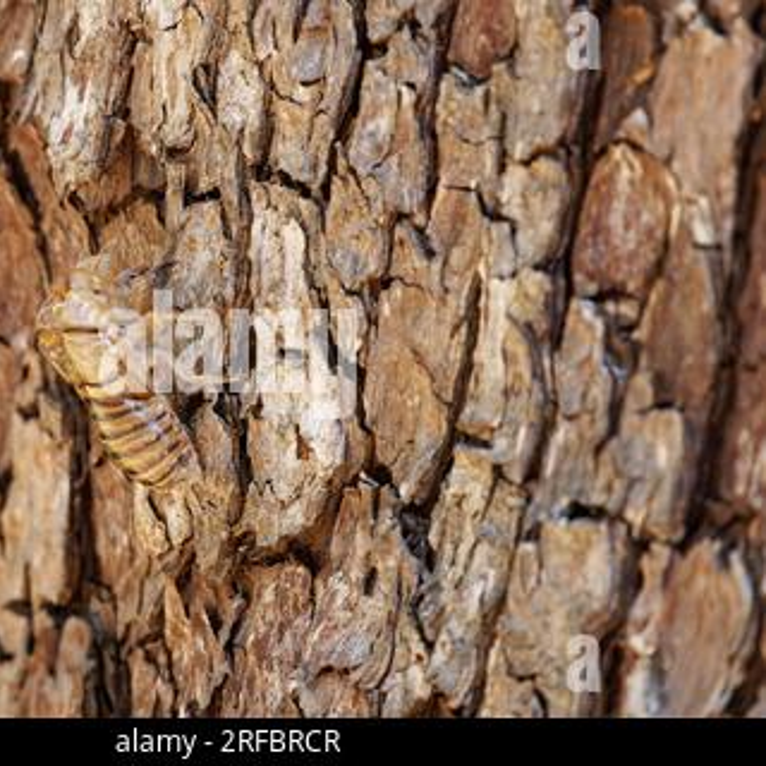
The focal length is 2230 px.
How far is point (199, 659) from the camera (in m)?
0.27
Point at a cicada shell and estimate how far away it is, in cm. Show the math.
Location: (104, 386)
Edge pixels: (63, 290), (171, 487)
Apparent size = sqrt((171 - 63)^2 + (487 - 290)^2) = 225 px
True size: about 2.6 cm
Depth = focal length * true size / apparent size = 2230 * 2.6 / 225 = 25.8 cm
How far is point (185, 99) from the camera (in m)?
0.26
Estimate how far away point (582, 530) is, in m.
0.25
